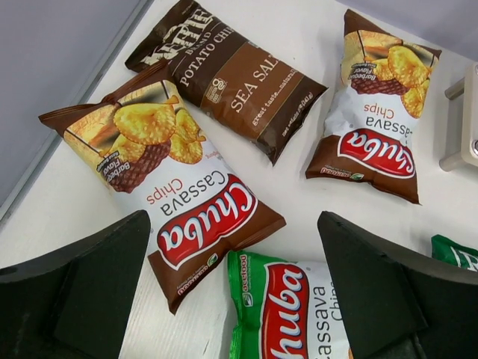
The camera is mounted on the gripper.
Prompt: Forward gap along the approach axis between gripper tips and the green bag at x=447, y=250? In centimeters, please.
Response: Roughly 11 cm ahead of the tips.

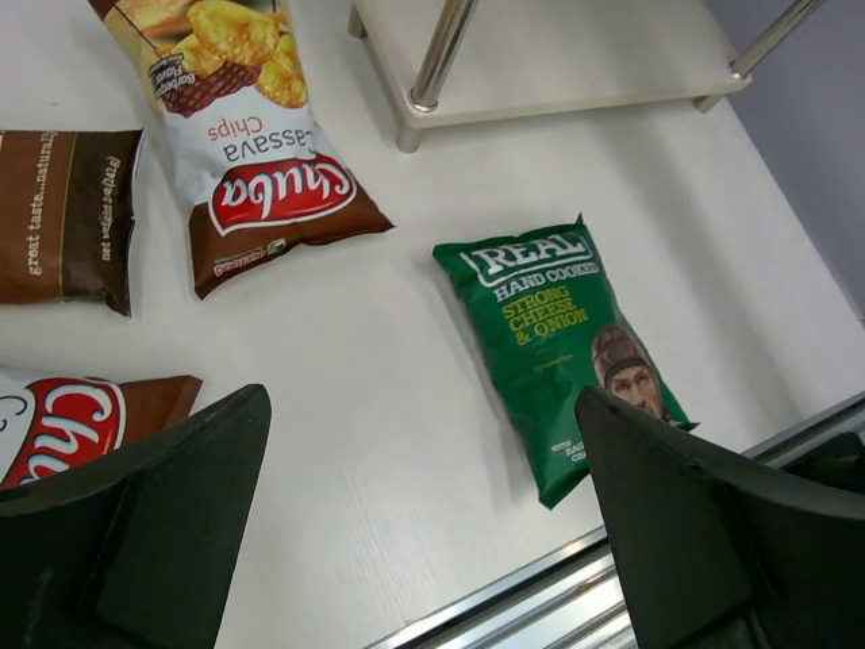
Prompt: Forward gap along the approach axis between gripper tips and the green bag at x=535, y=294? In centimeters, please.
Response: Roughly 24 cm ahead of the tips.

